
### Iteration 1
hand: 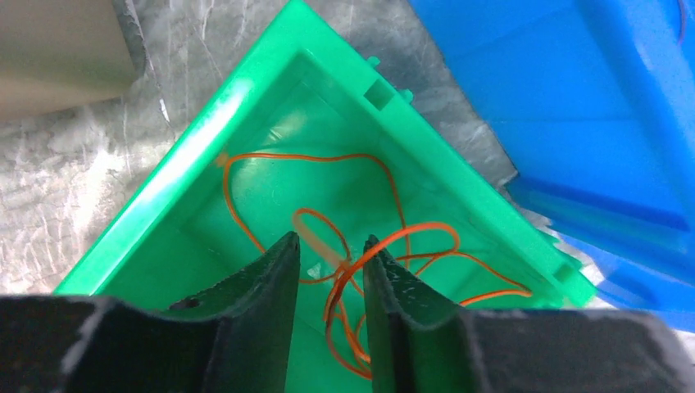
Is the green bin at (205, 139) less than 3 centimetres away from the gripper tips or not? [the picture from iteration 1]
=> no

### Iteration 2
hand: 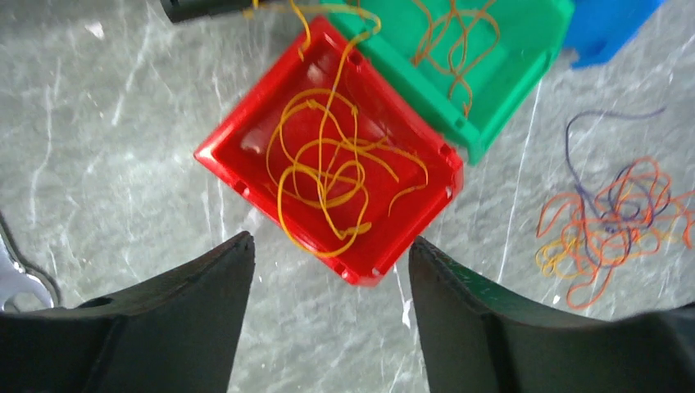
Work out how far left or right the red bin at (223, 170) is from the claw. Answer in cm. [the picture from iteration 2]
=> 7.3 centimetres to the left
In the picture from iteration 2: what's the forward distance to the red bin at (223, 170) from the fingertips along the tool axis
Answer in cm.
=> 7.3 centimetres
